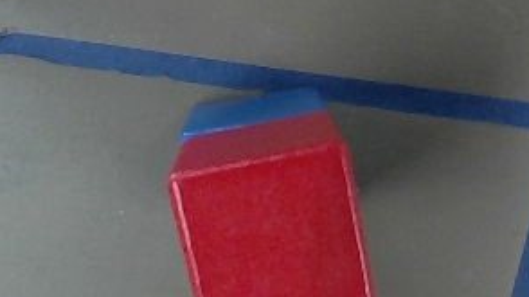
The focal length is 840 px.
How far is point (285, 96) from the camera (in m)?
0.300
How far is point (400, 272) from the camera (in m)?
0.328
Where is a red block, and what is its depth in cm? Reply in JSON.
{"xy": [263, 195], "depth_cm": 22.7}
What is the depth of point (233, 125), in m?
0.272
